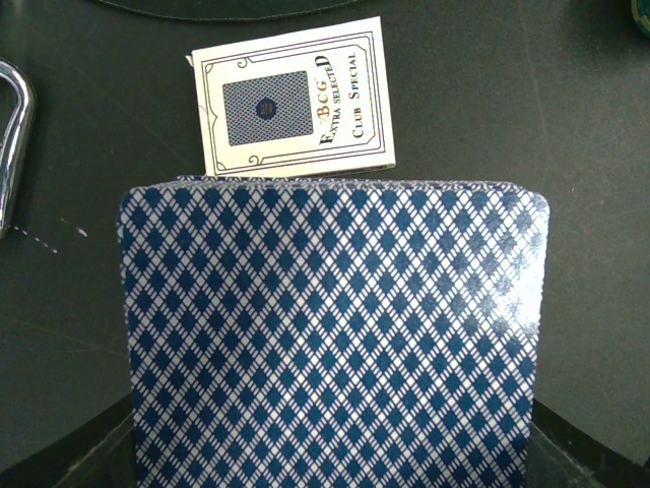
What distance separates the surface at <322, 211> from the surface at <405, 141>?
~144 millimetres
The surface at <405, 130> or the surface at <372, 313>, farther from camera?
the surface at <405, 130>
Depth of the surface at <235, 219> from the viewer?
~62 millimetres
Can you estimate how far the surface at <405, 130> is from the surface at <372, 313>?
~148 millimetres
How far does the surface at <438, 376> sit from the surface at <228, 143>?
~154 millimetres
